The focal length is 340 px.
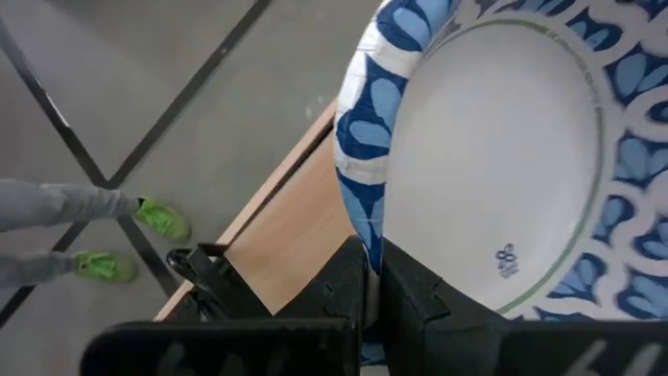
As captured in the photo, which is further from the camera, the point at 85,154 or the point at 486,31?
the point at 85,154

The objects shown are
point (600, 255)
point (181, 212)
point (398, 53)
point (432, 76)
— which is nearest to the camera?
point (398, 53)

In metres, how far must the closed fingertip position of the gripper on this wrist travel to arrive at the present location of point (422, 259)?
0.04

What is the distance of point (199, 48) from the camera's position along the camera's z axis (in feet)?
5.14

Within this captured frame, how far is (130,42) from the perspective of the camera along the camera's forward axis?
5.588 feet

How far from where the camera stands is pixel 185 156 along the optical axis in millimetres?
1494

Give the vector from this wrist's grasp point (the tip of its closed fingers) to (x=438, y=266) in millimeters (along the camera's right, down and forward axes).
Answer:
(34, 13, 37)

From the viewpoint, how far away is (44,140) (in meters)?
1.77

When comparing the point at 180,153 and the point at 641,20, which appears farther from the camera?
the point at 180,153

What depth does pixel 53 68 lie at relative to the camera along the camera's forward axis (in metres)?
1.84

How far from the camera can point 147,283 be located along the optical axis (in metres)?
1.45

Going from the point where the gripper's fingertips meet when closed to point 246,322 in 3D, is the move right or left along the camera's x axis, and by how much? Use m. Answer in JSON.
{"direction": "left", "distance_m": 0.020}

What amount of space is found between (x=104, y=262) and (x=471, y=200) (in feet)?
5.58

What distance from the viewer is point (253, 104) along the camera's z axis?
56.41 inches

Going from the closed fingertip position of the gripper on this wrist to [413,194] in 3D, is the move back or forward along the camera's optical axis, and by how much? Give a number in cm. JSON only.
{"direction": "forward", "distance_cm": 2.4}

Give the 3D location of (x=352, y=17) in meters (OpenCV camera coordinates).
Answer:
(0.062, -0.704, 1.358)

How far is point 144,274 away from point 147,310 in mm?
154

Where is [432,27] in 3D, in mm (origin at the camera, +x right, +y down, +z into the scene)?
(24, -40, 83)

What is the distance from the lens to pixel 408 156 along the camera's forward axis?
0.13 m

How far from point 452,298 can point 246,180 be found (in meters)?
1.38

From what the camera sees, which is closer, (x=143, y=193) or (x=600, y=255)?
(x=600, y=255)

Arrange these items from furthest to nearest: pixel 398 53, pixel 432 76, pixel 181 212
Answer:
pixel 181 212 > pixel 432 76 > pixel 398 53

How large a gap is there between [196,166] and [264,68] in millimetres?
515

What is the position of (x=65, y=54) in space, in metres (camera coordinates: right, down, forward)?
(-1.489, -0.751, 1.833)

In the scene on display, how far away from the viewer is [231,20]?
1.54 meters

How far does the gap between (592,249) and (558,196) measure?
0.03 meters

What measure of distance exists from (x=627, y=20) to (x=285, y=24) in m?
1.50
